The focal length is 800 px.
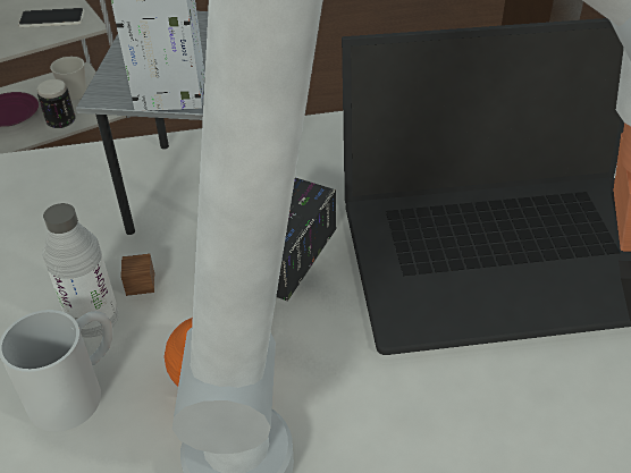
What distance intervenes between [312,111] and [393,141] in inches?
51.70

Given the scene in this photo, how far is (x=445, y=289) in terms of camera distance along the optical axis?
899mm

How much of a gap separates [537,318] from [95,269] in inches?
18.59

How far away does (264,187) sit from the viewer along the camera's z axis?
0.483 meters

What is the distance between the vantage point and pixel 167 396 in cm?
82.1

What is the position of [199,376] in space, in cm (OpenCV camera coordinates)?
(-9.1, 10.9, 63.0)

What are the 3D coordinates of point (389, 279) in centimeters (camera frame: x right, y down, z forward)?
(8.5, 4.9, 91.2)

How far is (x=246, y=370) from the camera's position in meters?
0.615

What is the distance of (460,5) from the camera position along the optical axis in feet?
8.787

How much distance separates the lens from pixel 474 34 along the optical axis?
35.16 inches

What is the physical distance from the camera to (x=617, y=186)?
53.8 centimetres

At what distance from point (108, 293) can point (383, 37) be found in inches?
16.09

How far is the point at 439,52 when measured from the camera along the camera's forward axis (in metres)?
0.901

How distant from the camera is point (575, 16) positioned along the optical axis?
182.8cm

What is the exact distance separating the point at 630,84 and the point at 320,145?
0.686 meters

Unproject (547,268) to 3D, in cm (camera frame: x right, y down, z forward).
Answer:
(27.0, 3.7, 92.0)
